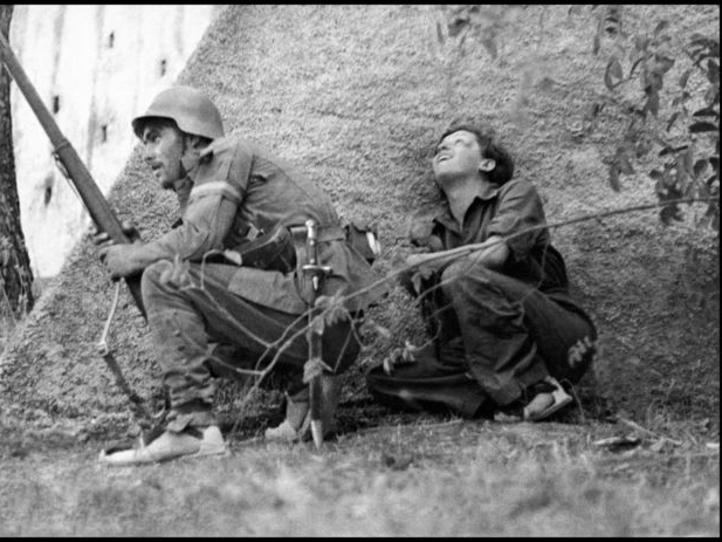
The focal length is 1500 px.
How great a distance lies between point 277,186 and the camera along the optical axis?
670cm

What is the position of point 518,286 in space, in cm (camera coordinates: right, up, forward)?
(73, -7, 693)

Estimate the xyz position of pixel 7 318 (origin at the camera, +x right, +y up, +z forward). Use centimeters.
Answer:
(-210, -28, 888)

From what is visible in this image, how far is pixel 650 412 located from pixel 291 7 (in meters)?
2.90

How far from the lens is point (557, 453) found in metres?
6.14

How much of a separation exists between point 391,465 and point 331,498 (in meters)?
0.71

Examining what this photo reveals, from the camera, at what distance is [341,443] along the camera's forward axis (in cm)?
661

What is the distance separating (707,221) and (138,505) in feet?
9.33

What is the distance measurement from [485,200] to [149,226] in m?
1.76

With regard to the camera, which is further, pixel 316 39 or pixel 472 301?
pixel 316 39

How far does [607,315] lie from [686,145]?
3.33 feet

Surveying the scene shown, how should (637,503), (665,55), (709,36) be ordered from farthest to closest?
1. (709,36)
2. (665,55)
3. (637,503)

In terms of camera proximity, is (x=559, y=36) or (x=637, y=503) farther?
(x=559, y=36)

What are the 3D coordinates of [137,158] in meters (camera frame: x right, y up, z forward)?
(-1.17, 0.59, 7.82)

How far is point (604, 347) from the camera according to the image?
7.59 metres

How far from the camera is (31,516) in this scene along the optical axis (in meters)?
5.59

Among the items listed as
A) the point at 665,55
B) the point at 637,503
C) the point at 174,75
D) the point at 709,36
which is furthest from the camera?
the point at 174,75

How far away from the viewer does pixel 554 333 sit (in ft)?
23.0

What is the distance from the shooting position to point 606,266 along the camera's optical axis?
25.3ft

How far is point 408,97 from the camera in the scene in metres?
7.95

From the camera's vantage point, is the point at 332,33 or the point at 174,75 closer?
the point at 332,33

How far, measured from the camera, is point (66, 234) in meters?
14.1

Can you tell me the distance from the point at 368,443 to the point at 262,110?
217cm
